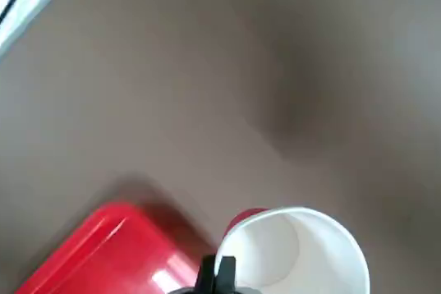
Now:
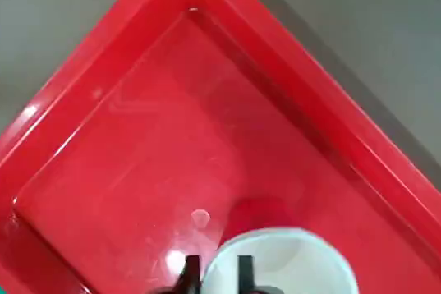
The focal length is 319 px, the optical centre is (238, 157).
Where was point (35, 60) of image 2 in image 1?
[28, 239]
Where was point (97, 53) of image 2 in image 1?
[67, 257]
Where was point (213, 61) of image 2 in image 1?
[144, 244]
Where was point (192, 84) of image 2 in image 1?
[131, 258]
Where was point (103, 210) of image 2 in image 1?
out of view
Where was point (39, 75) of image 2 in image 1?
[30, 248]
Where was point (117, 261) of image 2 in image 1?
out of view
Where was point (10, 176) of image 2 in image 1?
out of view
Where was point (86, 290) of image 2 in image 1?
out of view
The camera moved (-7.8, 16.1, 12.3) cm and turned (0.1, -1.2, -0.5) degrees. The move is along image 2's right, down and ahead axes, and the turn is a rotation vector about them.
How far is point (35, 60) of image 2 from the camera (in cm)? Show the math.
Match in image 1: (28, 239)
Lens distortion: small
Without the rotation = (28, 239) rotated by (-0.1, 1.2, 0.5) degrees = (37, 237)
Disparity in y = 237 − 60 = 177 px
Pixels from centre = 237 − 157 = 80 px
Depth = (focal length × move down − pixels from centre × move ahead) ÷ disparity = (319 × 16.1 − 80 × 12.3) ÷ 177 = (5135.9 − 984) ÷ 177 = 4151.9 ÷ 177 = 23.5 cm
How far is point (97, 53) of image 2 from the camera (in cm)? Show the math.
Match in image 1: (67, 257)
Lens distortion: small
Without the rotation = (67, 257) rotated by (-0.1, 1.2, 0.5) degrees = (75, 255)
Disparity in y = 255 − 53 = 202 px
Pixels from centre = 255 − 157 = 98 px
Depth = (focal length × move down − pixels from centre × move ahead) ÷ disparity = (319 × 16.1 − 98 × 12.3) ÷ 202 = (5135.9 − 1205.4) ÷ 202 = 3930.5 ÷ 202 = 19.5 cm
